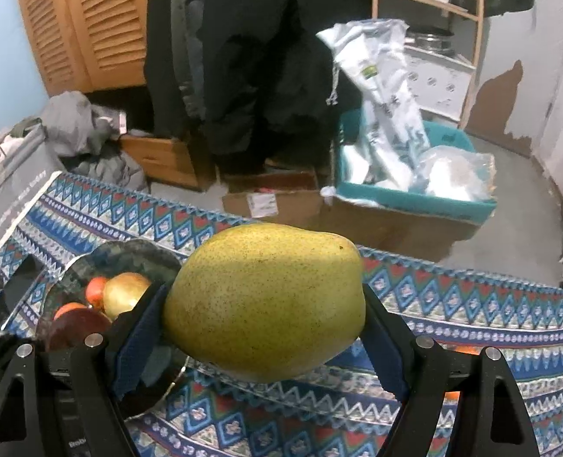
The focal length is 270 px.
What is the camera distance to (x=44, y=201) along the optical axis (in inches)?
16.01

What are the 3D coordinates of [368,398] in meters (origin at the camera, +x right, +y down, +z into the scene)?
(0.096, 0.182, 0.234)

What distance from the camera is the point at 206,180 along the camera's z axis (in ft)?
2.989

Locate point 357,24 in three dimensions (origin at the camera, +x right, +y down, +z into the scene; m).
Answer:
(0.142, -0.352, 0.352)

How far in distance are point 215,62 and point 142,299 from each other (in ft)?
1.538

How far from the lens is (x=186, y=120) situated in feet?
1.908

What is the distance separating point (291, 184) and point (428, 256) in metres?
0.414

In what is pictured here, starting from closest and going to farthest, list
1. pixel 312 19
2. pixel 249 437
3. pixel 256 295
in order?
pixel 256 295 < pixel 249 437 < pixel 312 19

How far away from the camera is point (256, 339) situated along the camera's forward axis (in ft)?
0.269

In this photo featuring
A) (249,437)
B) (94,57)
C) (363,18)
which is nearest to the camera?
(249,437)

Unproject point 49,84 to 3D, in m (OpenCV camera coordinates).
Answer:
(-0.967, -0.605, 0.672)

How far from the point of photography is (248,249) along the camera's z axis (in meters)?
0.092

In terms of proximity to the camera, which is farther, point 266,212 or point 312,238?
point 266,212

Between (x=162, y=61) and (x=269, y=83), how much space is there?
253 millimetres

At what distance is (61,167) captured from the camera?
19.17 inches

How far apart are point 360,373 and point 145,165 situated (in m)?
0.952

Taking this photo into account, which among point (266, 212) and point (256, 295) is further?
point (266, 212)

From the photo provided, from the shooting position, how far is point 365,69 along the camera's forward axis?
38.5cm

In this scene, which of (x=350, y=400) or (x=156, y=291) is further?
(x=350, y=400)

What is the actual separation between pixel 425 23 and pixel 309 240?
3.164 ft

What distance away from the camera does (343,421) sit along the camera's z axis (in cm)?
21.9

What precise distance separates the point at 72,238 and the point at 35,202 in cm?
18.2

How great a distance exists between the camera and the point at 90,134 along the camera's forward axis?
24.85 inches
